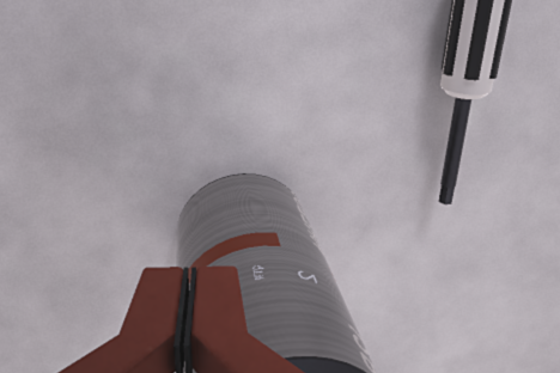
Moving forward 50 millimeters along where it's aimed, does the hand stay short of the surface at (373, 299)?
Yes
Tell me how far into the scene the screwdriver at (473, 50) sits, measured from the camera. I need it in mm.
216
fingertips—the can at (281, 283) distance? I need it in mm.
53
Relative to where the hand is now, is the screwdriver at (473, 50) left or right?
right
left or right of the jaws: the surface at (373, 299)
right
